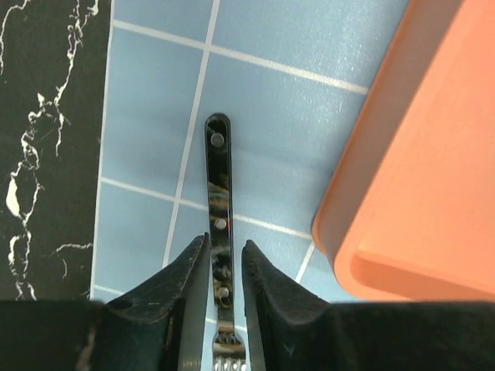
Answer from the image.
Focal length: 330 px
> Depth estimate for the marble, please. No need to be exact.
6in
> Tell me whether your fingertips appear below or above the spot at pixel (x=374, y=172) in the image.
Below
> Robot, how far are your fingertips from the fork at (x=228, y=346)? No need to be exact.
4in
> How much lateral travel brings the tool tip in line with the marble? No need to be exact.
Left 4in
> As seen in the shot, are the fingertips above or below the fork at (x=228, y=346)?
Above
